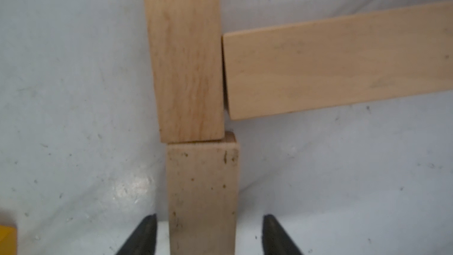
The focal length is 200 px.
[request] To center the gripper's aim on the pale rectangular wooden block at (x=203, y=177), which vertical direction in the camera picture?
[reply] up
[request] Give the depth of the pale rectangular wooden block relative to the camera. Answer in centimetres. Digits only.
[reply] 8
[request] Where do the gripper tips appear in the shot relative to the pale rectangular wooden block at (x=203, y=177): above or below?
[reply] below
